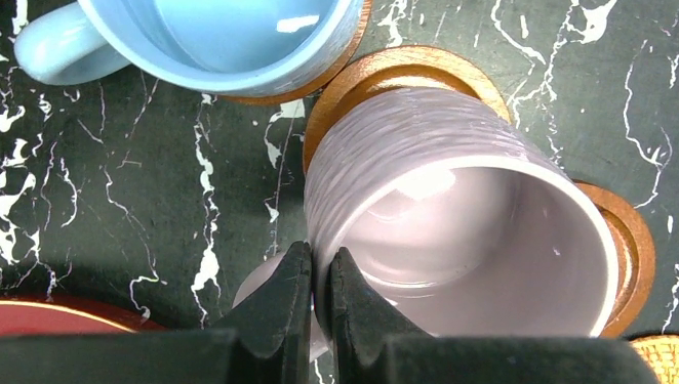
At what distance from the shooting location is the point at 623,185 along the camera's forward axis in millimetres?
247

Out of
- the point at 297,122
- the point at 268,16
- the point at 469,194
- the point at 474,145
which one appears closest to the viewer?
the point at 474,145

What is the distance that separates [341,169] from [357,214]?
3.2 centimetres

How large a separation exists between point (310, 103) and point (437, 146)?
121mm

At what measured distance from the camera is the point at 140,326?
24.9cm

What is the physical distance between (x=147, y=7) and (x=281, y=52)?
6.4 cm

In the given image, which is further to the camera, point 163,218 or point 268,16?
point 163,218

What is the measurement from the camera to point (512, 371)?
3.2cm

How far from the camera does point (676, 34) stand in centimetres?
22.8

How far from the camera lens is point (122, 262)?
10.08 inches

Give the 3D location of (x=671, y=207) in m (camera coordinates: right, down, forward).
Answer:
(0.186, 0.009, 0.250)

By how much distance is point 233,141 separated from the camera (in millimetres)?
240

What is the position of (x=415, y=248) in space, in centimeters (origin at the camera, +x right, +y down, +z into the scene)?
(3.4, 2.5, 19.9)

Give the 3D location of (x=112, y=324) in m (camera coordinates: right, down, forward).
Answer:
(-0.125, 0.073, 0.238)

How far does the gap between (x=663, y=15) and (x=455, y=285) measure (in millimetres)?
173

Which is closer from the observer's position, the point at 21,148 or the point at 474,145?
the point at 474,145

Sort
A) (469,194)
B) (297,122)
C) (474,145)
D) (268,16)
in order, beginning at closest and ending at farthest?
(474,145), (469,194), (268,16), (297,122)

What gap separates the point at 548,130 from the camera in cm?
23.9

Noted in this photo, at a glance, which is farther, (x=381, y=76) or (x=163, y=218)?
(x=163, y=218)

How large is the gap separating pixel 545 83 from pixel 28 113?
0.28 meters

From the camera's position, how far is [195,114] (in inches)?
9.29

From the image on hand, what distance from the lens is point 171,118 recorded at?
0.776 ft

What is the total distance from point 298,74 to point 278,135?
0.277ft
